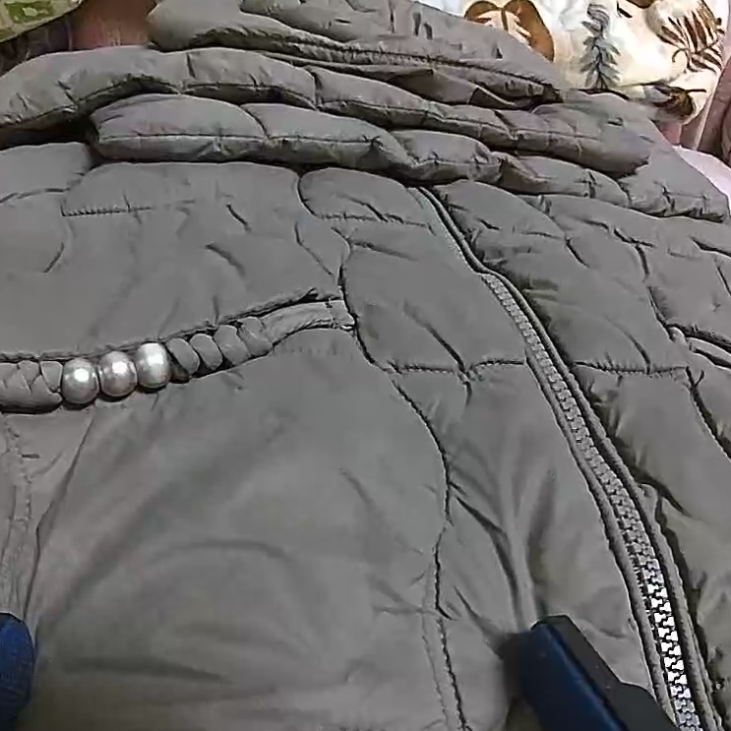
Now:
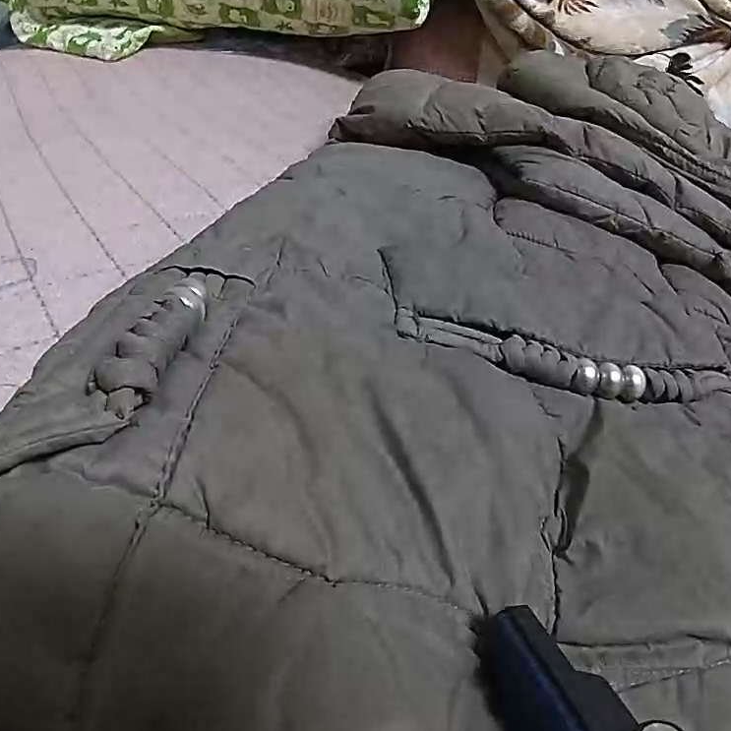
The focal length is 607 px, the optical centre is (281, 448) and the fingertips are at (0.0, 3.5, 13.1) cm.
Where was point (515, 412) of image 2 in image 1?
out of view
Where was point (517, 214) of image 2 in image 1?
[87, 186]
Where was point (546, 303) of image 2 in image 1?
[54, 300]
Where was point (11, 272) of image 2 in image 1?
out of view
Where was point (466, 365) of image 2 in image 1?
out of view
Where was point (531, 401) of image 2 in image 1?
[1, 443]
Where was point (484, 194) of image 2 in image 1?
[68, 172]
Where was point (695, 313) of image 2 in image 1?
[322, 223]
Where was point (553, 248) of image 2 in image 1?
[121, 212]
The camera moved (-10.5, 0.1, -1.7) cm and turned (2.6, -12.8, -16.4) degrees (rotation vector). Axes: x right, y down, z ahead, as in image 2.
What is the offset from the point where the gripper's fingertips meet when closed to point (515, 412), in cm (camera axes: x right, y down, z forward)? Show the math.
Same point in image 1: out of view, so can't triangulate
Depth ≈ 14.9 cm
Right of the camera ≈ 6.1 cm
Down from the camera ≈ -0.9 cm
Offset = (right, down, depth) − fingertips = (6.1, -0.9, 14.9) − (0.0, 3.5, 13.1) = (6.1, -4.4, 1.8) cm
Is that point where the fingertips would close? no
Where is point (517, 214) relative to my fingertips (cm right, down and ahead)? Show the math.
Same point in image 1: (87, 186)
Lens distortion: too large to triangulate
Depth ≈ 25.3 cm
Right of the camera ≈ 11.0 cm
Down from the camera ≈ -10.9 cm
Offset = (right, down, depth) − fingertips = (11.0, -10.9, 25.3) − (0.0, 3.5, 13.1) = (11.0, -14.4, 12.2) cm
Is that point where the fingertips would close? no
